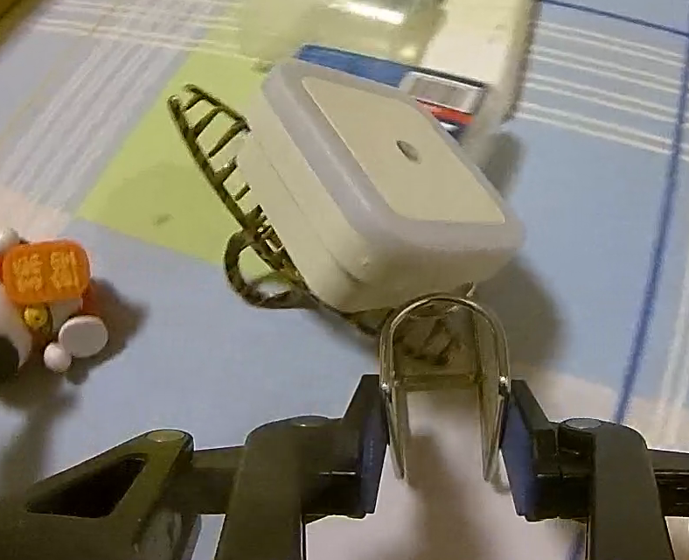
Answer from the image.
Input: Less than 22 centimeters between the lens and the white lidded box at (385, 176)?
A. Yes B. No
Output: A
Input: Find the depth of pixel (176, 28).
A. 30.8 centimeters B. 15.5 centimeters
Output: A
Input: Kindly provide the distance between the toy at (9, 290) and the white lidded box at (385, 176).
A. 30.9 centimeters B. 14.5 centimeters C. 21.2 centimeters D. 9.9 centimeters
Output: B
